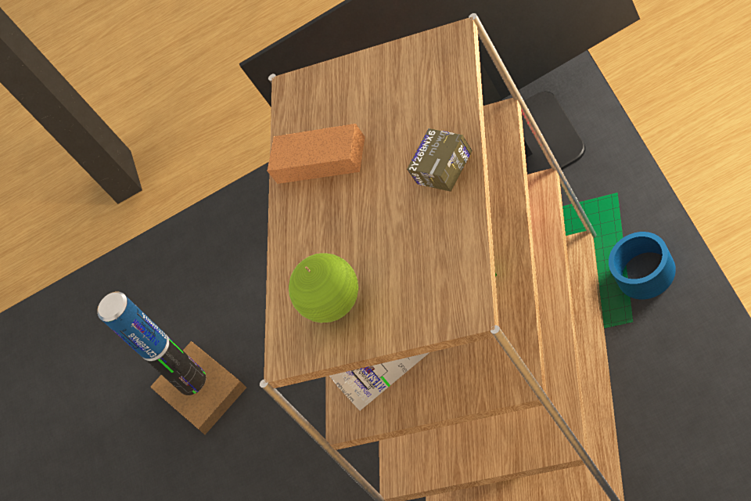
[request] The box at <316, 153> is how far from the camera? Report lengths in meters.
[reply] About 2.00 m from the camera.
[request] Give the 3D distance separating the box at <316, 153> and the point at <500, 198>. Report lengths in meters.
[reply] approx 0.28 m
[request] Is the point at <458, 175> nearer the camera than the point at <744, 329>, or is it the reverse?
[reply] The nearer one is the point at <458, 175>.
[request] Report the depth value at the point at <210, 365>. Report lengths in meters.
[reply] I'd say 2.63 m.
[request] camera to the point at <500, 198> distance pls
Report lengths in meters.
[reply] That's 2.12 m.
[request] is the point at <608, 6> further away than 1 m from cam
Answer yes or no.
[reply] Yes
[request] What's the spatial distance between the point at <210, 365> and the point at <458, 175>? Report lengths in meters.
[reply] 0.85 m
